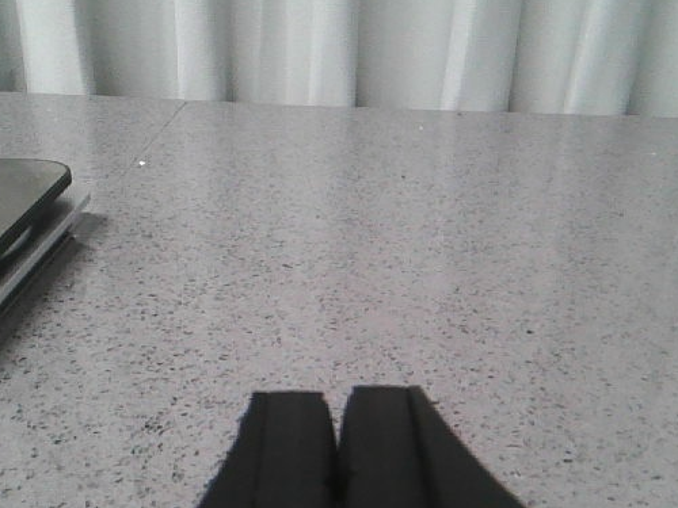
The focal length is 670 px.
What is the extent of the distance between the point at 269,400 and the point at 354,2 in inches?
24.16

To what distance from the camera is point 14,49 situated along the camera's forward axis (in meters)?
0.69

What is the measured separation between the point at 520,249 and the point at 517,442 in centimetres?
17.0

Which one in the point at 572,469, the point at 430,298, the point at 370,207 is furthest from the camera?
the point at 370,207

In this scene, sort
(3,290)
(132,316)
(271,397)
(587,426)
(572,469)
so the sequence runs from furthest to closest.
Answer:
(132,316), (3,290), (587,426), (572,469), (271,397)

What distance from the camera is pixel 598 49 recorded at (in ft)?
2.19

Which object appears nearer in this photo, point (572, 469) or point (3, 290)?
point (572, 469)

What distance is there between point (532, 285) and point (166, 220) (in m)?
0.22

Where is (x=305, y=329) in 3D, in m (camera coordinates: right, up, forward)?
(-0.015, -0.034, 0.300)

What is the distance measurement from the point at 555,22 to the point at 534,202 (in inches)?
11.54

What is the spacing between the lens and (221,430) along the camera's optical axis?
0.24m

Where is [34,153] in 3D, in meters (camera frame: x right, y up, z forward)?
(-0.230, 0.076, 0.503)

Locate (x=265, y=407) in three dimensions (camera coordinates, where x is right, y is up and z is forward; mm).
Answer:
(-11, -23, 102)

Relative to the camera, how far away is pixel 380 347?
0.29 meters

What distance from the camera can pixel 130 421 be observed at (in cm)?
23.9

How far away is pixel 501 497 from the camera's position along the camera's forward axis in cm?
7.8

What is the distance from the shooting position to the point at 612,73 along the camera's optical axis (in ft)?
2.23

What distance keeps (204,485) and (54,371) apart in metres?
0.09

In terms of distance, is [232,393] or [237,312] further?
[237,312]

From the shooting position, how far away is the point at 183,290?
1.072 feet

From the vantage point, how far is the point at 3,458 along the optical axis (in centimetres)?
22.0

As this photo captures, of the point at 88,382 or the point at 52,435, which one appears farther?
the point at 88,382

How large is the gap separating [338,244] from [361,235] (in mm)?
20
